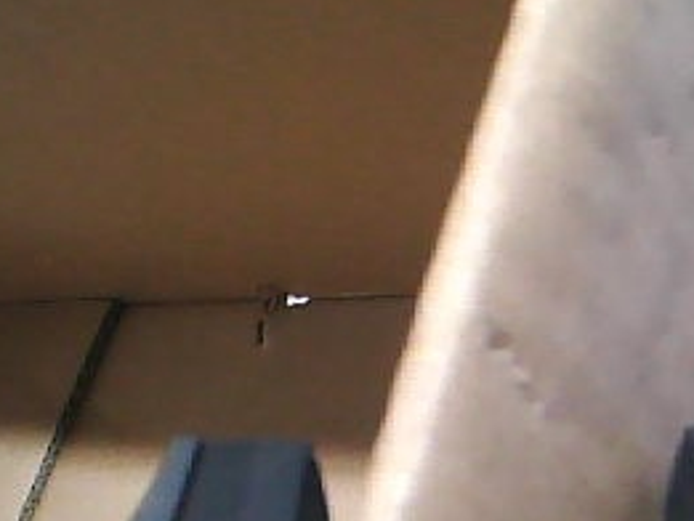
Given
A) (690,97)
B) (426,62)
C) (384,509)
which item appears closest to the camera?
(384,509)

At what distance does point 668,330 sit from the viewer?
0.120 metres

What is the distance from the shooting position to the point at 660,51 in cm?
12.1

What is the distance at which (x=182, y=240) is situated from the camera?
388 millimetres

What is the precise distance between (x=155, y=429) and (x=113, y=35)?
0.140 m

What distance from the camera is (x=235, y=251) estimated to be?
0.389 meters

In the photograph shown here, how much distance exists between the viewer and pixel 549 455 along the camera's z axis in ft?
0.334

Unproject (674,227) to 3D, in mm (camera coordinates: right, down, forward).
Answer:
(31, -3, 123)

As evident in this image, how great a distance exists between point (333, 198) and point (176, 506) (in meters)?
0.261

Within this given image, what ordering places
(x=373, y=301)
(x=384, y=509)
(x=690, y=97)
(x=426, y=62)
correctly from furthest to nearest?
(x=373, y=301), (x=426, y=62), (x=690, y=97), (x=384, y=509)

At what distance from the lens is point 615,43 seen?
116mm

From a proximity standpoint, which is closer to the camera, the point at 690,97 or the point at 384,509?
the point at 384,509

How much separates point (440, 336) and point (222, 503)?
0.066ft

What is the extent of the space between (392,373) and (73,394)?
10.3 centimetres

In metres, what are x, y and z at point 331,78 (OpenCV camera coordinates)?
(-0.004, -0.044, 0.314)

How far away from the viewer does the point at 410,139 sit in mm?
334

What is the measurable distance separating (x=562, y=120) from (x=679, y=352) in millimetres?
26

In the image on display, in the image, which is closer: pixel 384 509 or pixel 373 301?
pixel 384 509

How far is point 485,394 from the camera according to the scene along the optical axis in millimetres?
98

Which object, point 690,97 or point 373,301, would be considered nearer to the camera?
point 690,97

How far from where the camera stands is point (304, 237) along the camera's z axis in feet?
1.242

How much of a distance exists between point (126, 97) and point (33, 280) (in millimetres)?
119

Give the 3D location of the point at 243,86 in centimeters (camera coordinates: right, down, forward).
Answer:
(-2.5, -4.2, 32.0)
